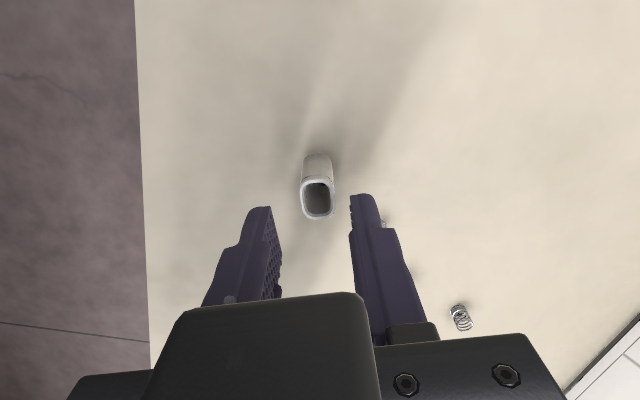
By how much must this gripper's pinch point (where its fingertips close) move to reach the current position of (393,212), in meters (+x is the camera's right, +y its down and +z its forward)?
(0.050, -0.004, 0.063)

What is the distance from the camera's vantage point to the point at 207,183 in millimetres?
210

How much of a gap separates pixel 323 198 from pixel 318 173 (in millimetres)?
24

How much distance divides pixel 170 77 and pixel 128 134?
37.78 inches

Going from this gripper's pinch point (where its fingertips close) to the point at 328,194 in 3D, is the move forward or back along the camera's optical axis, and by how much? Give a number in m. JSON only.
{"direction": "forward", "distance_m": 0.037}

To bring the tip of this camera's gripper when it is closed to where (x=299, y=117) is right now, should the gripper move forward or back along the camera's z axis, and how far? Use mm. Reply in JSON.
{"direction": "forward", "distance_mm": 33}

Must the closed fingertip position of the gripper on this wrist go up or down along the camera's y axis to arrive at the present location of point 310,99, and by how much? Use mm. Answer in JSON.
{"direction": "up", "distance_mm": 67}

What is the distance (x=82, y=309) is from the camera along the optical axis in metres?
1.342

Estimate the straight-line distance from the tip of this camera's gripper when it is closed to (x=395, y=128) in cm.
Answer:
7.8

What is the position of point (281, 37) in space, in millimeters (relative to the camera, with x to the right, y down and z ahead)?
(-19, -82, 171)

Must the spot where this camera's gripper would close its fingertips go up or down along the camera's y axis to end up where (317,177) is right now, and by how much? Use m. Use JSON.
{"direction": "up", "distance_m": 0.023}

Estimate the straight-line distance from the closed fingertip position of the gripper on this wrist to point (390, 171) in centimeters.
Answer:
7.3

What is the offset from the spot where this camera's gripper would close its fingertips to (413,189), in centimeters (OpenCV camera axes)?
(6.1, -1.9, 5.5)

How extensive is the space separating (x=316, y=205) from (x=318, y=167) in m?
0.022

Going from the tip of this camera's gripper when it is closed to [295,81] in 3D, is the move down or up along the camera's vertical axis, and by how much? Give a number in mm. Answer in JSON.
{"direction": "up", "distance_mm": 75}

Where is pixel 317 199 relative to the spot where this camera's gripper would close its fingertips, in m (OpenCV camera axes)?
(0.001, -0.012, 0.037)

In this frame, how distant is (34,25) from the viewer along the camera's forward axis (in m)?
0.860

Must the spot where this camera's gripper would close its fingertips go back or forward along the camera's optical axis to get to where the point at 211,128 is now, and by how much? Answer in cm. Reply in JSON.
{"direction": "forward", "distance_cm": 3.5}

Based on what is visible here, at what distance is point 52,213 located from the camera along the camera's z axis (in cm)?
112.8

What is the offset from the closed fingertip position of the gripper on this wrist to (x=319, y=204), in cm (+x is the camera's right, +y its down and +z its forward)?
(0.2, -0.9, 3.2)
